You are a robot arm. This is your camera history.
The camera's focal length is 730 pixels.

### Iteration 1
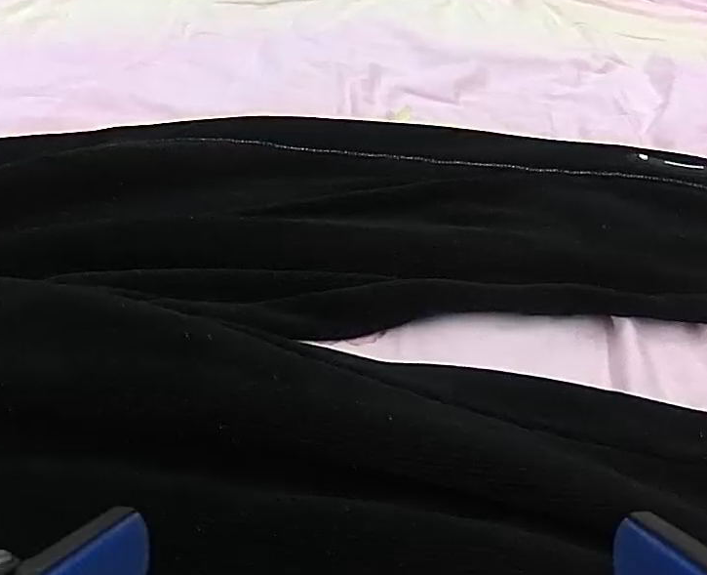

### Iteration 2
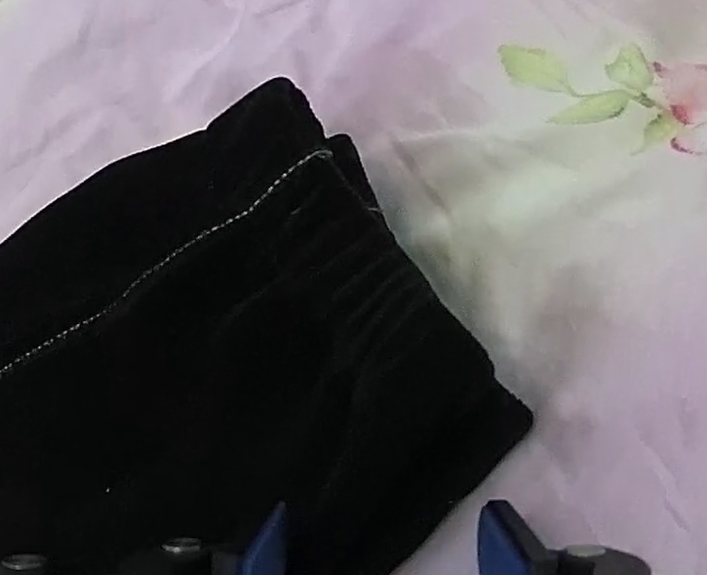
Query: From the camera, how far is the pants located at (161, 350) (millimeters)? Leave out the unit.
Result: 218
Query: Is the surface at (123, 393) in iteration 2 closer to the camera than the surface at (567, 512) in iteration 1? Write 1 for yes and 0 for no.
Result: 1
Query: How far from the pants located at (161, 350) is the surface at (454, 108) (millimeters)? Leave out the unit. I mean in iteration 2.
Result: 130
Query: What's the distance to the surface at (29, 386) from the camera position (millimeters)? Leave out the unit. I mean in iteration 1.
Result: 355
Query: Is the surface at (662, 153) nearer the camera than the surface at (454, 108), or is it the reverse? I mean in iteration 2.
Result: surface at (662, 153)
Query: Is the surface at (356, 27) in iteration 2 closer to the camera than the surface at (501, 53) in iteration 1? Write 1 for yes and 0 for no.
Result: 1
